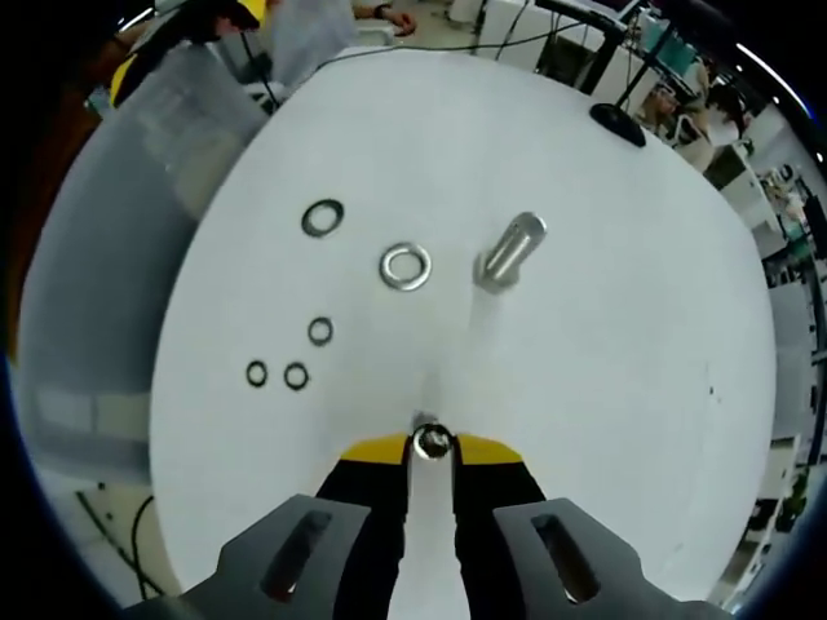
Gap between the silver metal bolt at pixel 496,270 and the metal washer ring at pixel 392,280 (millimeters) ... 31 millimeters
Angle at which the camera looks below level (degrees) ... 74°
